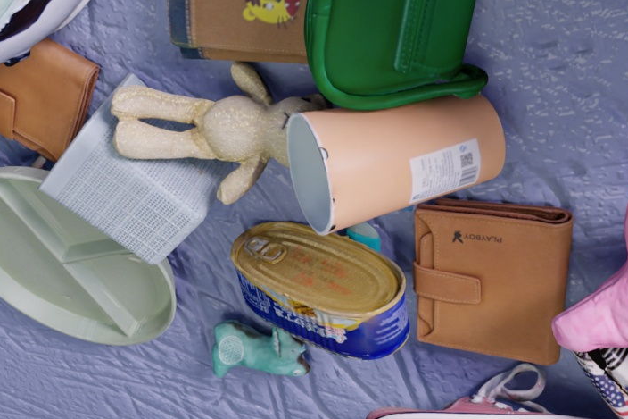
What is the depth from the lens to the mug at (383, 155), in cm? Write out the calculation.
Edge pixels: (291, 179), (503, 130)
Physical span parallel to the image plane ≈ 13.8 cm
Span in the image = sqrt((503 - 291)^2 + (179 - 130)^2) = 218 px
Focal length ≈ 820 px
Distance from the camera = focal length * physical span / span in the image = 820 * 13.8 / 218 = 51.9 cm
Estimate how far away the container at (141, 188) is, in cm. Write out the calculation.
Edge pixels: (76, 136), (201, 223)
Physical span parallel to the image plane ≈ 11.8 cm
Span in the image = sqrt((201 - 76)^2 + (223 - 136)^2) = 152 px
Distance from the camera = focal length * physical span / span in the image = 820 * 11.8 / 152 = 63.7 cm
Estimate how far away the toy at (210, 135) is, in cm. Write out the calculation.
Edge pixels: (119, 87), (287, 166)
Physical span parallel to the image plane ≈ 13.0 cm
Span in the image = sqrt((287 - 119)^2 + (166 - 87)^2) = 186 px
Distance from the camera = focal length * physical span / span in the image = 820 * 13.0 / 186 = 57.3 cm
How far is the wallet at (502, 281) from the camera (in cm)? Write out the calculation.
Edge pixels: (495, 202), (495, 356)
Physical span parallel to the image plane ≈ 11.3 cm
Span in the image = 356 - 202 = 154 px
Distance from the camera = focal length * physical span / span in the image = 820 * 11.3 / 154 = 60.2 cm
